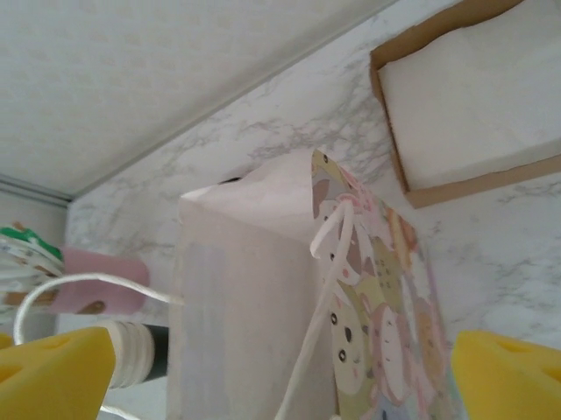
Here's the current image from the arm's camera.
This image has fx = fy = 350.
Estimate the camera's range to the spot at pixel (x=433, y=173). The camera is 0.396 m from the spot at pixel (x=433, y=173).
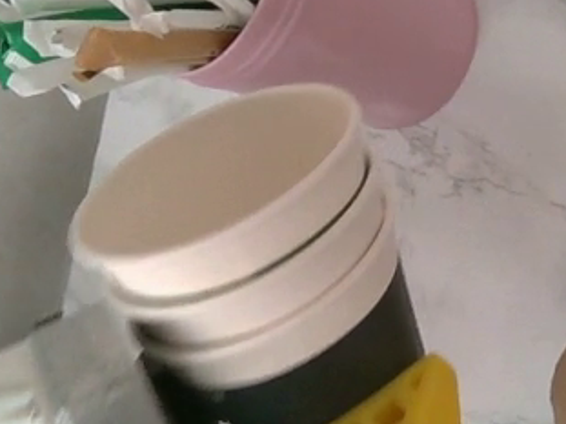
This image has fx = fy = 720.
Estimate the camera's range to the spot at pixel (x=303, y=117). The camera is 0.216 m from the spot at pixel (x=303, y=117).
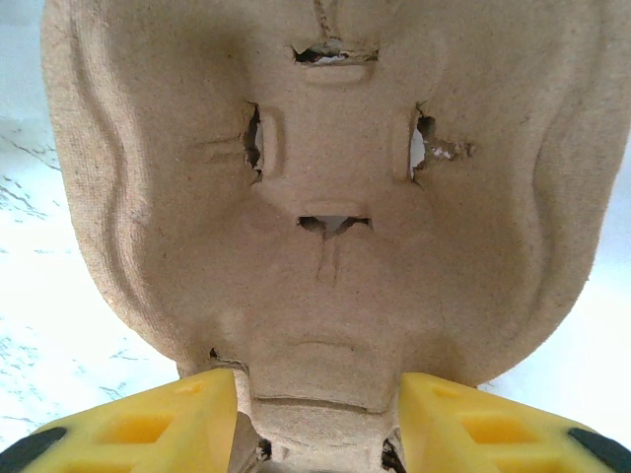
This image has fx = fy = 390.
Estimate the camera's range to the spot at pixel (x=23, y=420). The camera is 0.180 m from the spot at pixel (x=23, y=420).
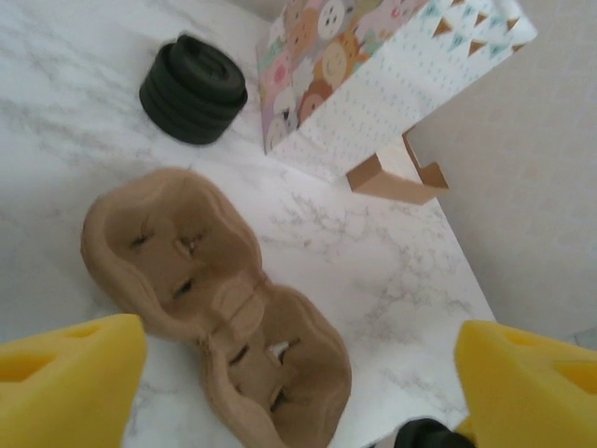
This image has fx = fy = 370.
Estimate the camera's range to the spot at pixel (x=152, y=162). The camera is 0.319 m from the spot at pixel (x=152, y=162).
